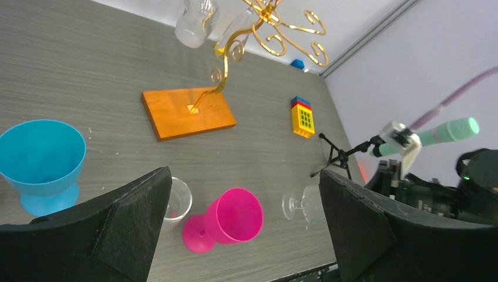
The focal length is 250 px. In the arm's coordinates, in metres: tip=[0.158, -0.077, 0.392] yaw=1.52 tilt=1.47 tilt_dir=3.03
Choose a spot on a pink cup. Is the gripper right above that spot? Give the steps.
Pink cup: at (229, 225)
Where the gripper would land: (126, 259)
Error right in the image ≈ 0.145 m
Error up in the image ≈ 0.056 m
Image right, in the arm's axes = (cos(yaw), sin(yaw)) = (cos(1.52), sin(1.52)) = (0.051, 0.999)
Image up, in the arm's axes = (-sin(yaw), cos(yaw)) = (-0.999, 0.051)
Move = error right × image right + error up × image up = 0.145 × (0.051, 0.999) + 0.056 × (-0.999, 0.051) = (-0.049, 0.148) m
New position = tip + move = (0.158, -0.077) + (-0.049, 0.148) = (0.109, 0.071) m
Length of the move = √((-0.049)² + 0.148²) = 0.156 m
Lined up (within 0.02 m)? 0.156 ≥ 0.02, so no
